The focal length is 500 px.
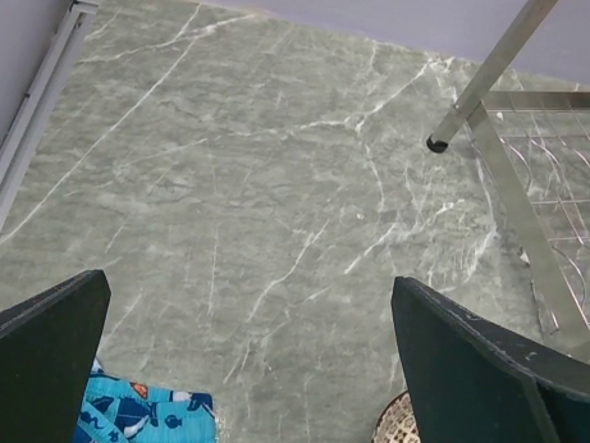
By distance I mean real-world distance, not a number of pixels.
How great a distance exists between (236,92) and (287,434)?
357mm

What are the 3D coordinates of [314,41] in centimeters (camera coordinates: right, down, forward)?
(2.3, -22.3, 62.6)

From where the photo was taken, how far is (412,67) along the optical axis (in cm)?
63.9

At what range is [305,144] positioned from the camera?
54.1 cm

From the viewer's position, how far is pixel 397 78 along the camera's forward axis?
62.2 cm

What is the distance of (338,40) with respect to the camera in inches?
25.05

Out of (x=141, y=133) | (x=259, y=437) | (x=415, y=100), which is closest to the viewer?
(x=259, y=437)

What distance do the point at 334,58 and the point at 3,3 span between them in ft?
1.190

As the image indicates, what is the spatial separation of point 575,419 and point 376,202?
18.22 inches

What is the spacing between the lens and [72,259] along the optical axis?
42.3 cm

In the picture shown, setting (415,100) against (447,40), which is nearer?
(415,100)

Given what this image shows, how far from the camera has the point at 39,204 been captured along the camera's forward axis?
44.1 cm

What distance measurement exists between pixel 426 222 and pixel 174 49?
342 mm

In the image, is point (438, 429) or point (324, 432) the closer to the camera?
point (438, 429)

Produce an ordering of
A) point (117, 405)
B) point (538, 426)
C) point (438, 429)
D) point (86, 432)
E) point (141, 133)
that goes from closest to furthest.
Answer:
point (538, 426) < point (438, 429) < point (86, 432) < point (117, 405) < point (141, 133)

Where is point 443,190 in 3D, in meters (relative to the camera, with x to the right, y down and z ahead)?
(0.159, -0.034, 0.548)

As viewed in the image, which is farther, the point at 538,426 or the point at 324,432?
the point at 324,432

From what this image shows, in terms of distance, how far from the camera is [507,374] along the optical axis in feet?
0.262

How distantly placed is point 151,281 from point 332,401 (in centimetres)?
18.3

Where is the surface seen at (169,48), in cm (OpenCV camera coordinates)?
(-14.5, -20.0, 57.2)

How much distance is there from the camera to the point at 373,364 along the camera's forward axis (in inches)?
17.03

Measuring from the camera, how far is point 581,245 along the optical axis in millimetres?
549

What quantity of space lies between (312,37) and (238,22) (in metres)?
0.094
